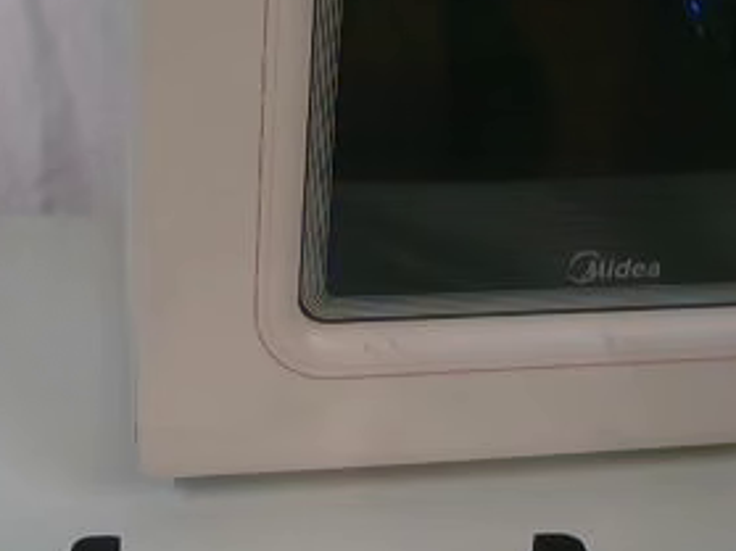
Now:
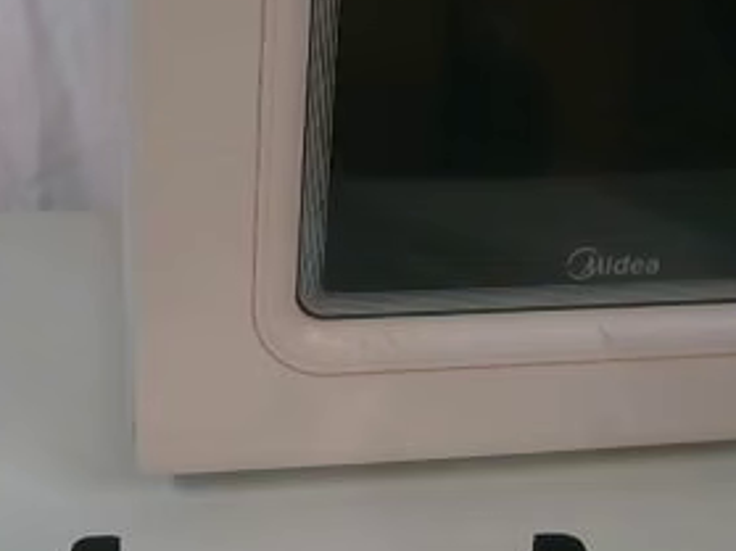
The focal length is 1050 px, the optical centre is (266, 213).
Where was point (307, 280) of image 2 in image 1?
[310, 284]
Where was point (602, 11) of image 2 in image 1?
[604, 16]
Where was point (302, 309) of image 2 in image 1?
[305, 313]
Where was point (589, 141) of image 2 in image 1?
[591, 145]
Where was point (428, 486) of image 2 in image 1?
[430, 489]
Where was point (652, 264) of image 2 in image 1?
[654, 268]
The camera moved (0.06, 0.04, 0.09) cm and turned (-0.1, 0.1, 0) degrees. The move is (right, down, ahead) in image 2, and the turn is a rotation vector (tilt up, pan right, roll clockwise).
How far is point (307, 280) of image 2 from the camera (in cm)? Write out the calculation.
In image 1: (310, 284)
Lens distortion: small
Without the rotation = (310, 284) rotated by (0.1, -0.1, 0) degrees = (308, 282)
Disparity in y = 282 − 280 = 2 px, too small to triangulate
Depth by eye ≈ 34.5 cm
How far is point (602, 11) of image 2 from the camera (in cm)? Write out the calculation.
In image 1: (604, 16)
Lens distortion: small
Without the rotation = (604, 16) rotated by (0.1, -0.1, 0) degrees = (602, 14)
Disparity in y = 14 − 11 = 3 px, too small to triangulate
Depth by eye ≈ 32.4 cm
